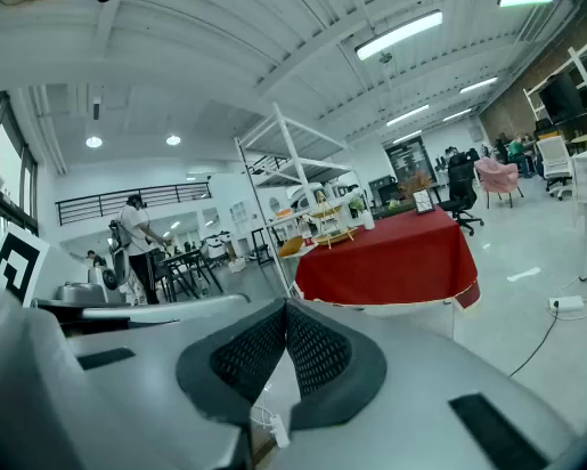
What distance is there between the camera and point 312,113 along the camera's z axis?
3.05 meters

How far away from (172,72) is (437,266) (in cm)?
268.6

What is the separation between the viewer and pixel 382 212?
228.5cm

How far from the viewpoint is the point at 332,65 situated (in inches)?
71.03

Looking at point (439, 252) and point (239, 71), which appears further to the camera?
point (239, 71)

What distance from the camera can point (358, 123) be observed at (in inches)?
161.54

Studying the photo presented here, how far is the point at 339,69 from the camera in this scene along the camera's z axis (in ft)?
6.24

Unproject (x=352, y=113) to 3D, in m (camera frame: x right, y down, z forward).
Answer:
(1.454, -2.883, 3.432)

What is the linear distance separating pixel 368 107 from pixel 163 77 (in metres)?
4.17

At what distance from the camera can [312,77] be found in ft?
6.47

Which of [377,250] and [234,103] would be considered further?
[234,103]

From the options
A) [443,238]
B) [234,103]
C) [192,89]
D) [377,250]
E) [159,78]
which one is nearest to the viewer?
[443,238]

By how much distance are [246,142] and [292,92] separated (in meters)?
1.59

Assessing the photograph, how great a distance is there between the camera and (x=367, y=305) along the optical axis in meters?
0.85

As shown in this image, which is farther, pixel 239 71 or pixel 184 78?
pixel 239 71

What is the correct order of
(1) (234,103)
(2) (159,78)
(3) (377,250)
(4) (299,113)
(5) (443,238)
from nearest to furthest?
(5) (443,238) → (3) (377,250) → (2) (159,78) → (1) (234,103) → (4) (299,113)

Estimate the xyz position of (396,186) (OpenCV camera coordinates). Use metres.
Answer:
(2.057, -0.929, 3.066)

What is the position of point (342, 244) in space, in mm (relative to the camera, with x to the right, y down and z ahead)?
(272, 56, 941)

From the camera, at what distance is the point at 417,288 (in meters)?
0.68

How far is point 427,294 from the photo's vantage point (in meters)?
0.65

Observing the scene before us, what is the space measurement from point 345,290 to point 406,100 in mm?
5192

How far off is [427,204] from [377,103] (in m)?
3.92

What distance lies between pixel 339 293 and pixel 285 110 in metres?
3.15
